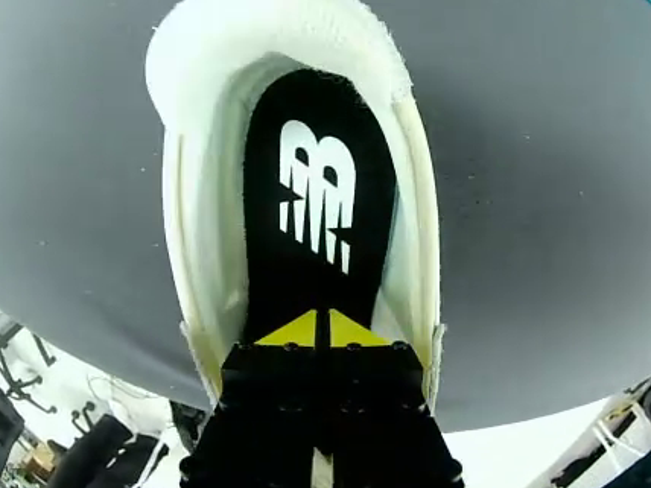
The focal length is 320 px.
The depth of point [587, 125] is 5.6 inches.
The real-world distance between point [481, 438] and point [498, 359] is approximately 66.9 inches.
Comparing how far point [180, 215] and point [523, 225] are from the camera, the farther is point [523, 225].
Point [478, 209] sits 6.5 inches from the camera.
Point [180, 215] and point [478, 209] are 5.9 inches apart.
